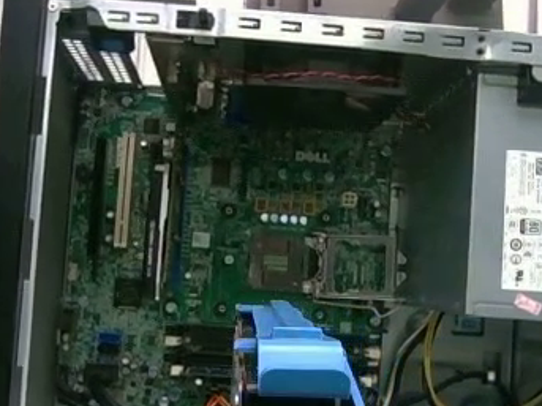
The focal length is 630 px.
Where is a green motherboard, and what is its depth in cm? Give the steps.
Position in the image: (204, 214)
Opposite edges: (68, 244), (396, 271)
Apparent span = sqrt((396 - 68)^2 + (271 - 244)^2) = 329 px
Physical span: about 24.6 cm
Depth = focal length * physical span / apparent span = 630 * 24.6 / 329 = 47.1 cm
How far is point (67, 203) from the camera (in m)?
0.468
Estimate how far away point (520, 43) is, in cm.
33.8
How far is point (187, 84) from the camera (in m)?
0.449
